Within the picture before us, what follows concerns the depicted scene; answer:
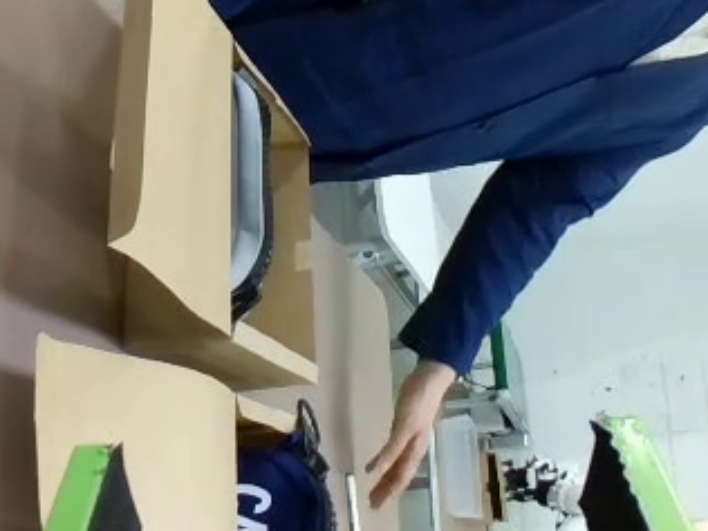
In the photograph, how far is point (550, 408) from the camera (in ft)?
12.920

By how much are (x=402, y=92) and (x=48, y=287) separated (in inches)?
16.20

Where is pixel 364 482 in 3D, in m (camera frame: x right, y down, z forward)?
(0.015, 0.293, 1.072)

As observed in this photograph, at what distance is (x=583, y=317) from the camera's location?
4059mm

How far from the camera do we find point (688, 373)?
3.728 meters

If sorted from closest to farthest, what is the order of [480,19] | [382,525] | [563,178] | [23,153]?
1. [23,153]
2. [480,19]
3. [563,178]
4. [382,525]

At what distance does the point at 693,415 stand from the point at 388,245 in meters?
2.516

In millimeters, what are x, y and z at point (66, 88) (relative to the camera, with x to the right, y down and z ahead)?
(-197, -121, 523)

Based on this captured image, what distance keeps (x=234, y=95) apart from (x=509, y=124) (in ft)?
1.071

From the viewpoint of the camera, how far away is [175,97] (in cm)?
44.4

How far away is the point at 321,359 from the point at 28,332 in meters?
0.553

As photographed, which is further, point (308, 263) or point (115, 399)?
point (308, 263)

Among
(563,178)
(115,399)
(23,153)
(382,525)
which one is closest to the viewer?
(115,399)

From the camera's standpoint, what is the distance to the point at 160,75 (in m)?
0.416

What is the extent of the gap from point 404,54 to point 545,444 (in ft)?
11.281

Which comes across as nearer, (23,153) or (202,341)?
(23,153)

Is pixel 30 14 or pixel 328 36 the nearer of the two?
pixel 30 14

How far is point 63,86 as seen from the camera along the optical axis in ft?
1.707

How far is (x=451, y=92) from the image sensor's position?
2.495 feet

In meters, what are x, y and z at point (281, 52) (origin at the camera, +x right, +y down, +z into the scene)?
(-0.069, -0.203, 0.754)

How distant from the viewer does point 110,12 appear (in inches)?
23.18

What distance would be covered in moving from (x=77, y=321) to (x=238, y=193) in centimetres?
14.8

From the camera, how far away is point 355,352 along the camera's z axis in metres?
1.129
